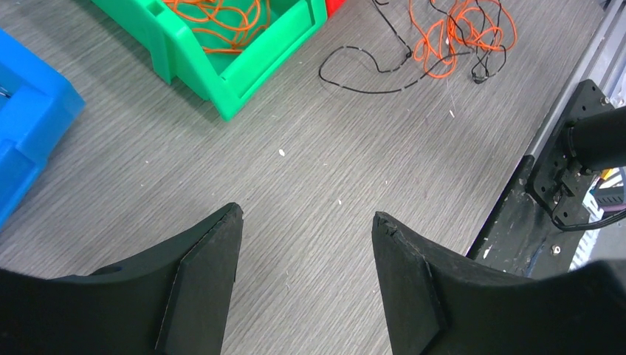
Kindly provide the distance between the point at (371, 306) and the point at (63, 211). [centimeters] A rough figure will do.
About 23 cm apart.
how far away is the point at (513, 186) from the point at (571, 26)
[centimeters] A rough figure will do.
Close to 27 cm.
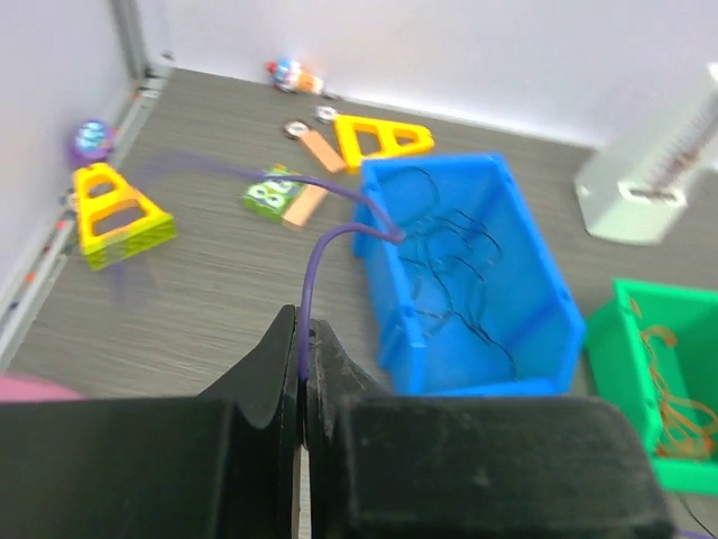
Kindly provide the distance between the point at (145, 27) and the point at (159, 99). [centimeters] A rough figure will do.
About 11 cm apart.
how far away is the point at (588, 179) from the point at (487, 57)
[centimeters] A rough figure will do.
Close to 20 cm.
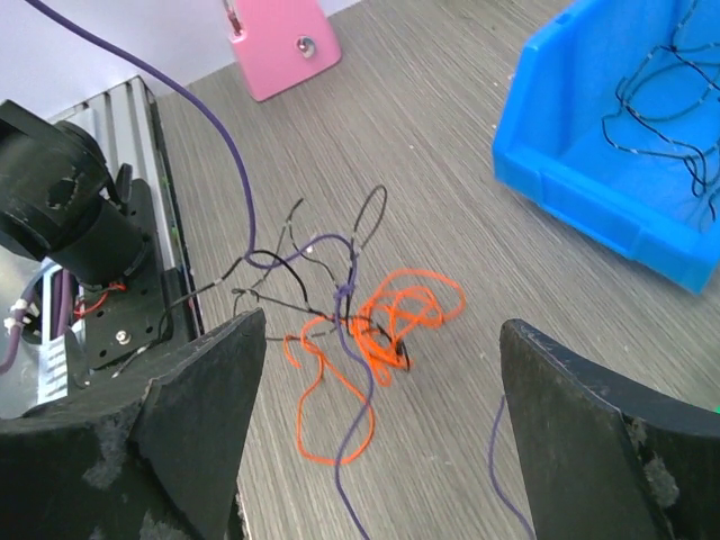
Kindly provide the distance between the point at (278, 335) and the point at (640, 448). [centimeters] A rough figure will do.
About 31 cm apart.
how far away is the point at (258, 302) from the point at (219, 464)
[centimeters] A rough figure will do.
Close to 27 cm.
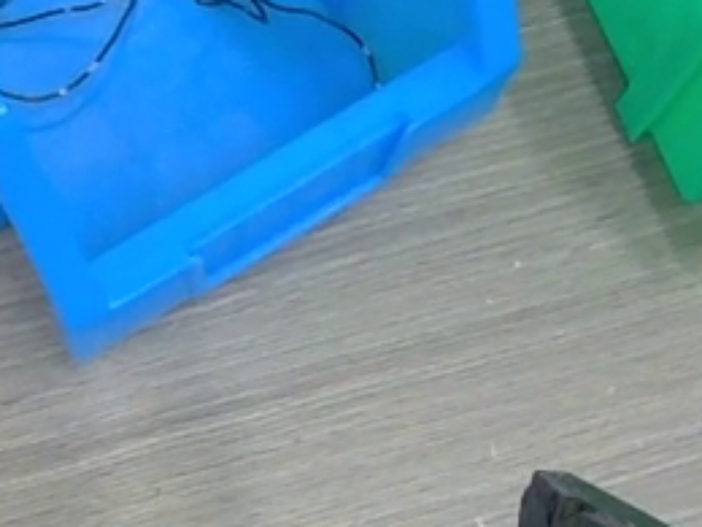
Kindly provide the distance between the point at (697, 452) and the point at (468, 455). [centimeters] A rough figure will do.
About 7 cm apart.
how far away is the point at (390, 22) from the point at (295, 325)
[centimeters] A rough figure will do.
Close to 10 cm.
